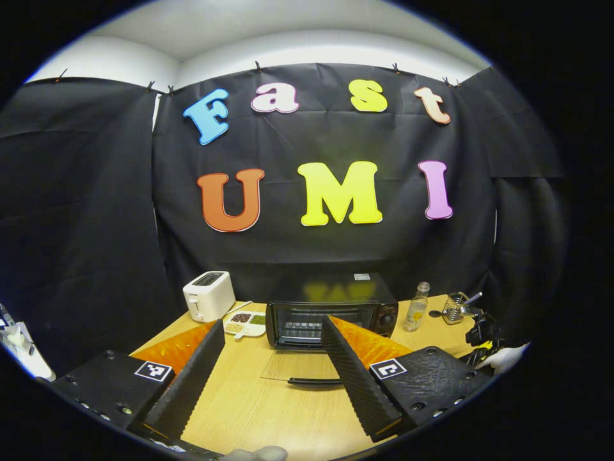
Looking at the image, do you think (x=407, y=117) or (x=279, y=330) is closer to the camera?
(x=279, y=330)

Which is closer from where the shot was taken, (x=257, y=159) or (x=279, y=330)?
(x=279, y=330)

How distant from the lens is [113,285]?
1.645 feet

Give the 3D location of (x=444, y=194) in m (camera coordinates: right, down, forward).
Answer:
(0.633, -0.181, 0.766)

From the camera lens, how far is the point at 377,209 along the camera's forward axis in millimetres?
815

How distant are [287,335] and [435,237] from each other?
0.749 metres

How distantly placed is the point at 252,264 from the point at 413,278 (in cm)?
71.1

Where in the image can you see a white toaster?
(210,294)

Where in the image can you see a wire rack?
(456,309)

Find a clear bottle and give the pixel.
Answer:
(417, 308)

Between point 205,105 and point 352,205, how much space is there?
893 mm

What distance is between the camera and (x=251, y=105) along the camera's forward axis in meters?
0.760

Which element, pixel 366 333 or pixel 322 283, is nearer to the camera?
pixel 366 333

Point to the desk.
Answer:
[263, 410]

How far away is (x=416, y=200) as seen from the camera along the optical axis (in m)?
0.783

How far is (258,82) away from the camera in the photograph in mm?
743

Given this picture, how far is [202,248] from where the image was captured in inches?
31.65

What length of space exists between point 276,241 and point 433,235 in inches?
27.20

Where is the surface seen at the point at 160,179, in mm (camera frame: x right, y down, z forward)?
(-662, -277, 739)

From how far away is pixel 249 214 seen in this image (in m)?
0.813

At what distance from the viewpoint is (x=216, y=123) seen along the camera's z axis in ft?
2.499

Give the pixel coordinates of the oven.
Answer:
(332, 312)
